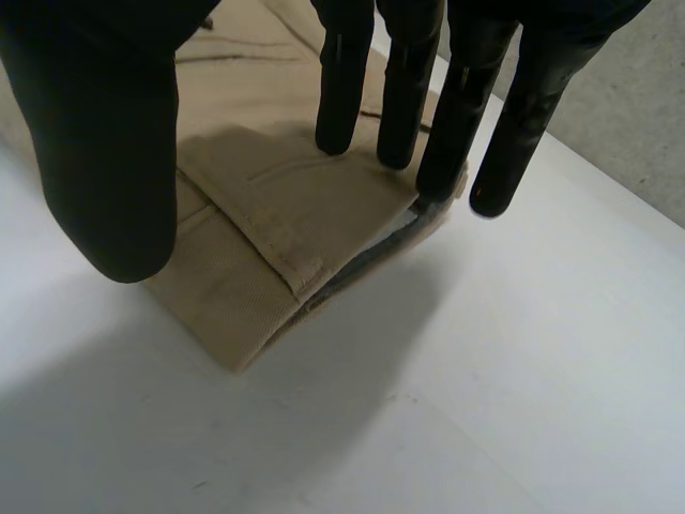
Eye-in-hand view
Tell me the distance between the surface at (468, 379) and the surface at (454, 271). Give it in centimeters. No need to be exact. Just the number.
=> 9
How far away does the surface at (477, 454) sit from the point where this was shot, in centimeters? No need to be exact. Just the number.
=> 24
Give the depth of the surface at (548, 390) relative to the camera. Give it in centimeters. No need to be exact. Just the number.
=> 29
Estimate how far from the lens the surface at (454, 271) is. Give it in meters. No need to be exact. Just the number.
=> 0.32
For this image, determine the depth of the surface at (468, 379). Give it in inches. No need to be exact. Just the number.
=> 11
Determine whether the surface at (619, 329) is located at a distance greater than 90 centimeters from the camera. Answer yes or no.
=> No
